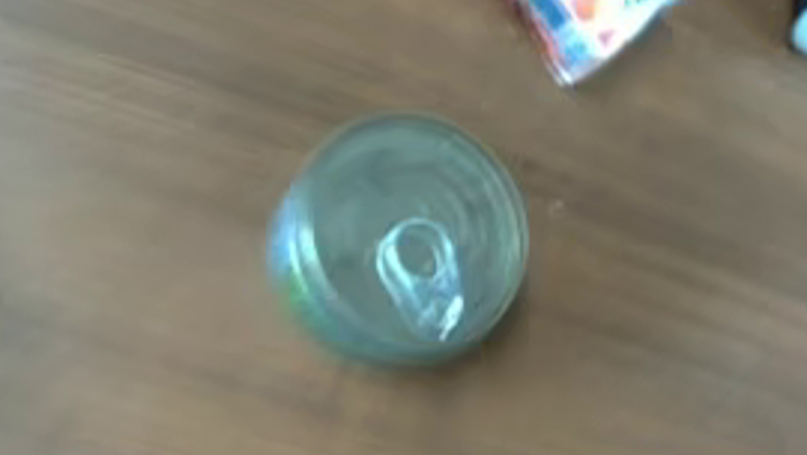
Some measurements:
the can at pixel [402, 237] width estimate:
7.5 cm
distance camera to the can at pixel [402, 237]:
29.4 cm
